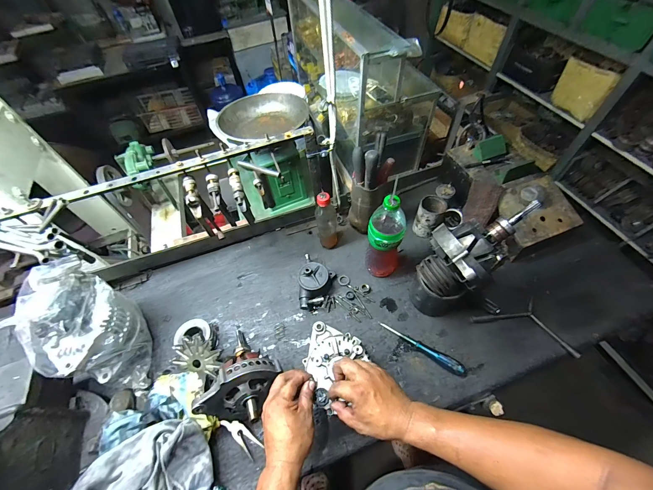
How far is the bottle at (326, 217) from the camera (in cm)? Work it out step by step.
Edge pixels: (321, 191), (331, 249)
True size parallel to the image plane ~ 15.5 cm
Size in the image = sqrt((331 - 321)**2 + (249 - 191)**2) = 59 px
Focal length ~ 280 px
Depth = focal length * true size / size in the image = 280 * 15.5 / 59 = 73.6 cm
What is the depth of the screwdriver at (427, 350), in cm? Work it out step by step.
Edge pixels: (379, 322), (467, 374)
True size parallel to the image plane ~ 23.0 cm
Size in the image = sqrt((467 - 379)**2 + (374 - 322)**2) = 102 px
Depth = focal length * true size / size in the image = 280 * 23.0 / 102 = 63.1 cm
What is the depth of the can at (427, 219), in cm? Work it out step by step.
Edge pixels: (436, 195), (421, 237)
True size parallel to the image plane ~ 12.5 cm
Size in the image = sqrt((436 - 421)**2 + (237 - 195)**2) = 45 px
Depth = focal length * true size / size in the image = 280 * 12.5 / 45 = 77.8 cm
